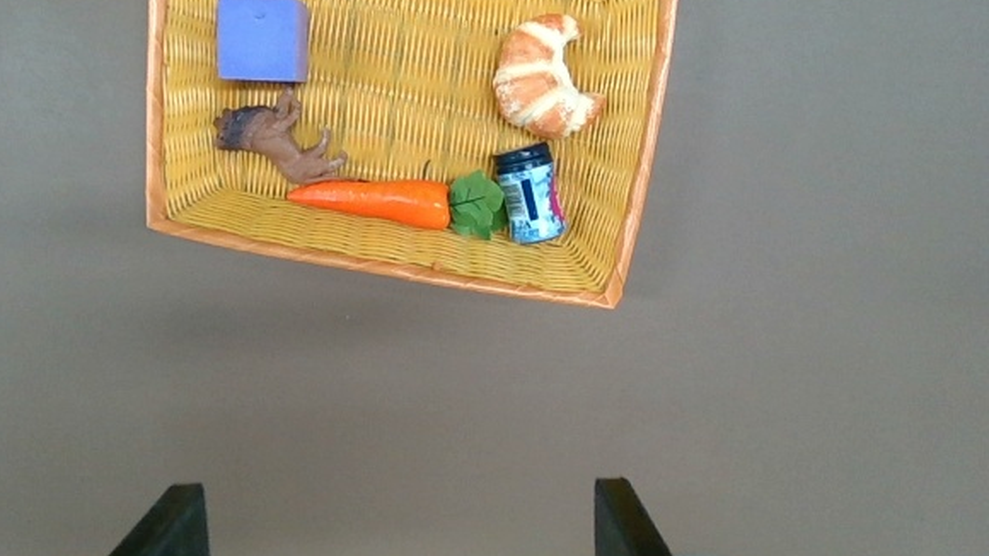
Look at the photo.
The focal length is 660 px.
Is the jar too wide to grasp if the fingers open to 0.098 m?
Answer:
no
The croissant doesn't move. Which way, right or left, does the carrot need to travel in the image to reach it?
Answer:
right
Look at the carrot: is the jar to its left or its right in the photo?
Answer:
right
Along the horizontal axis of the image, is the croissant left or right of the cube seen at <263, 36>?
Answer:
right
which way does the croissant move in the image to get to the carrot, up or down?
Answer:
down
